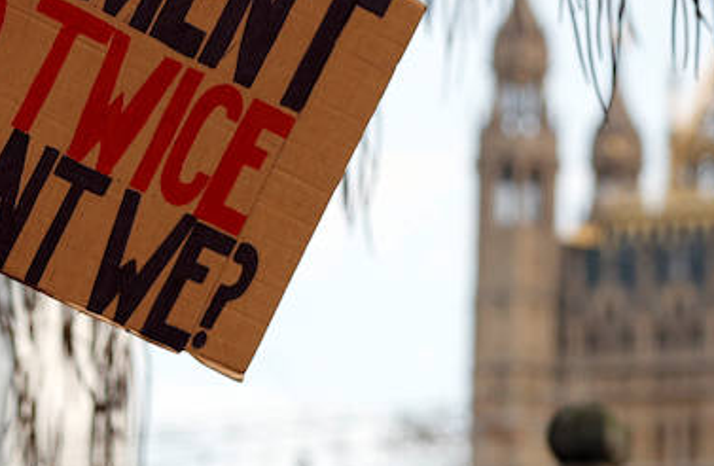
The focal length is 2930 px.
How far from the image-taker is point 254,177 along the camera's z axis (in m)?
3.36

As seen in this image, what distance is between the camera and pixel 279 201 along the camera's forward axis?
3.38m

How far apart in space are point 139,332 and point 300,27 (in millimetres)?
400

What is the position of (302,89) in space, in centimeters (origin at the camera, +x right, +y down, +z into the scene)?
(-6, -17, 338)

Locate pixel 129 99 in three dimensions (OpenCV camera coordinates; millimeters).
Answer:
(-257, -151, 3308)

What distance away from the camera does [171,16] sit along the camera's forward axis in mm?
3349

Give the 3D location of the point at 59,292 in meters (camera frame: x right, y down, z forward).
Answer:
(-0.34, 0.07, 3.33)

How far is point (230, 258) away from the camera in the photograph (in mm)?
3375

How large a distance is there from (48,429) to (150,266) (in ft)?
3.82

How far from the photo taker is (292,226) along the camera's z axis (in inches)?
133

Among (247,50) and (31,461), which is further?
(31,461)

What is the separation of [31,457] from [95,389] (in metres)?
0.15

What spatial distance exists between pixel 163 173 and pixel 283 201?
144mm

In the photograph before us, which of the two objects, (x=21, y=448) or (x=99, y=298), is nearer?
(x=99, y=298)

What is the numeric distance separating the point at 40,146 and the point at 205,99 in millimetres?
200

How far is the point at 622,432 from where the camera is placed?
23.2 feet

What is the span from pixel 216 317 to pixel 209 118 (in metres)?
0.23

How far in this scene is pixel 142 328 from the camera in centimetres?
338

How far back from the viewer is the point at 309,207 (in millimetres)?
3382

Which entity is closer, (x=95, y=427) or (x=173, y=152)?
(x=173, y=152)

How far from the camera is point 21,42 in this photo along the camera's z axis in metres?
3.25
